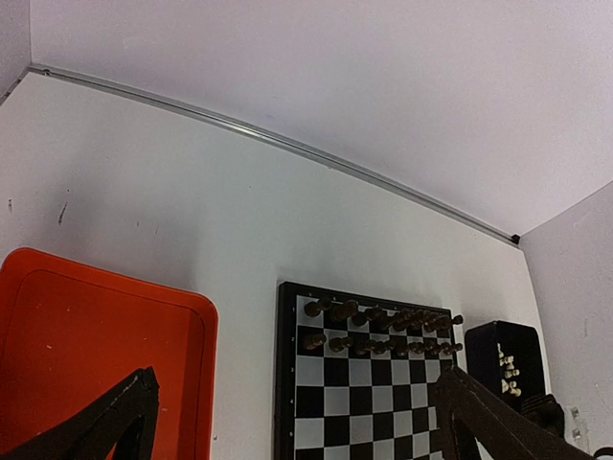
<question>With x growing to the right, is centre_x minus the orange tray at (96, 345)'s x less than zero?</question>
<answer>no</answer>
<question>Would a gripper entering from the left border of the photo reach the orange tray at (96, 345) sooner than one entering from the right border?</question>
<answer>yes</answer>
